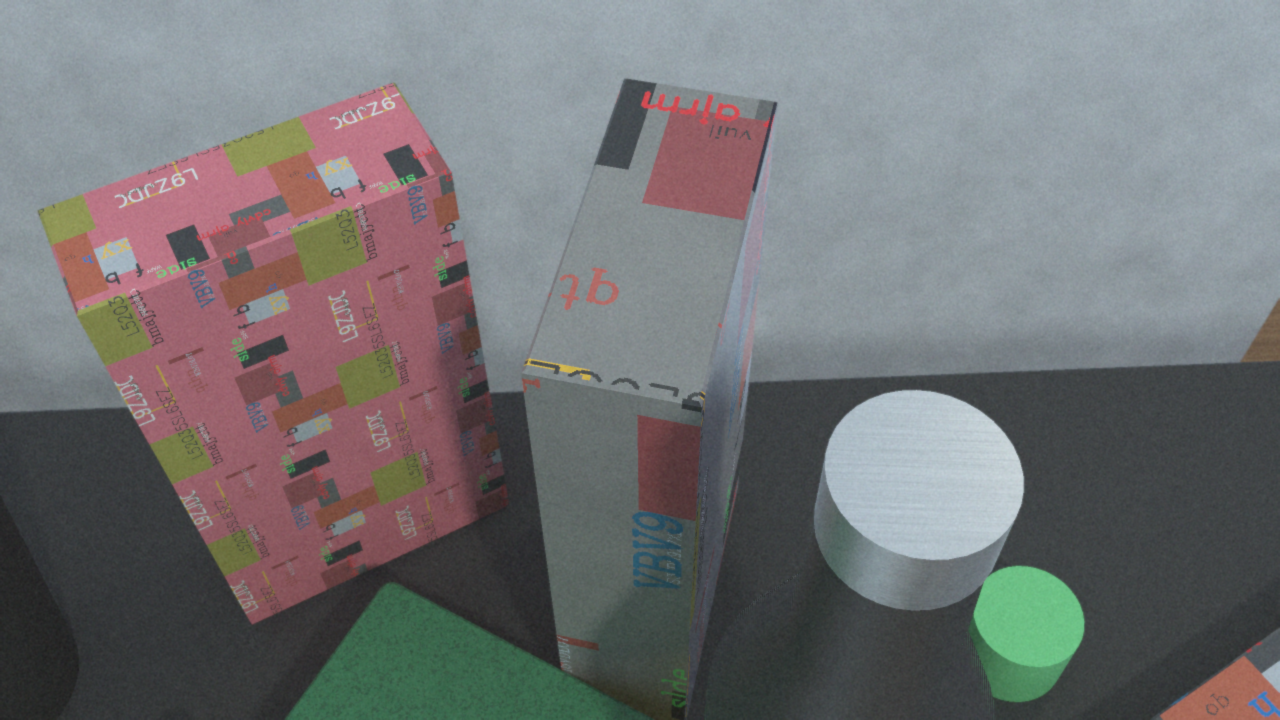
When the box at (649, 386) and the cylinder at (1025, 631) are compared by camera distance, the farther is the cylinder.
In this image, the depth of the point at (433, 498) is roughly 437 mm.
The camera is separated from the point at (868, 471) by 204 mm.
